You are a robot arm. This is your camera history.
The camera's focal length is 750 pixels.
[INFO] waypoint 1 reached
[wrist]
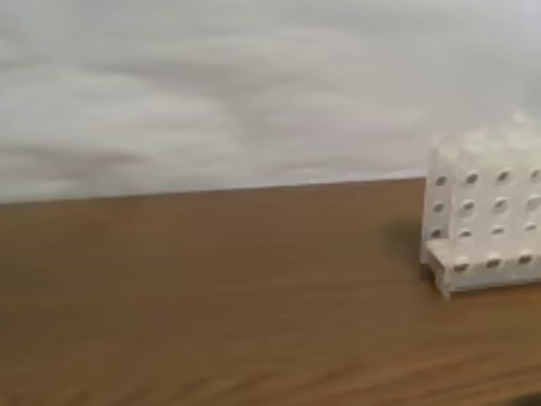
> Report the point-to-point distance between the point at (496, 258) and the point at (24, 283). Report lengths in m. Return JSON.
{"value_m": 0.314}
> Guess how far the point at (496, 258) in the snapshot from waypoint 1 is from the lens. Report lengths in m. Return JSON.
{"value_m": 0.465}
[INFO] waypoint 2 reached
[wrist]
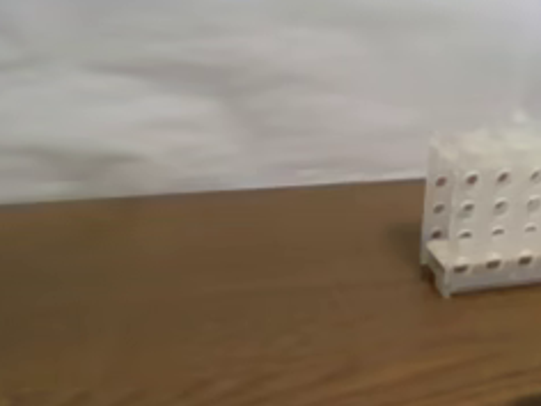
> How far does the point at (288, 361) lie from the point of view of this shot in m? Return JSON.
{"value_m": 0.417}
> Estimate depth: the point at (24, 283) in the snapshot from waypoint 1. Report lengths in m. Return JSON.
{"value_m": 0.509}
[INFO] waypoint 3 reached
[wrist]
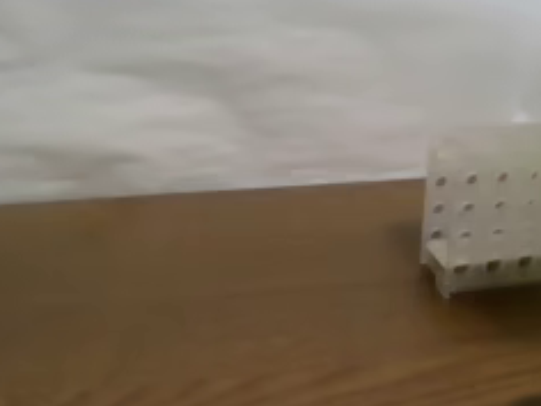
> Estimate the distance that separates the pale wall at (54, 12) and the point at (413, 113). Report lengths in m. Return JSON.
{"value_m": 0.291}
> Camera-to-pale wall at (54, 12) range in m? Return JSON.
{"value_m": 0.573}
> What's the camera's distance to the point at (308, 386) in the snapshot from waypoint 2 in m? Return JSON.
{"value_m": 0.394}
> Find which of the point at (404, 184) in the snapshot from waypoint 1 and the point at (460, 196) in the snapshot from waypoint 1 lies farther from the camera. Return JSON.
{"value": "point at (404, 184) in the snapshot from waypoint 1"}
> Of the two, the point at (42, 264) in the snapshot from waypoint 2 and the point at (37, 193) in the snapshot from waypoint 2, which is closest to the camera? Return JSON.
{"value": "point at (42, 264) in the snapshot from waypoint 2"}
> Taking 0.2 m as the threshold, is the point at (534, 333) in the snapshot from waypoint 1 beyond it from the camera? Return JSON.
{"value": true}
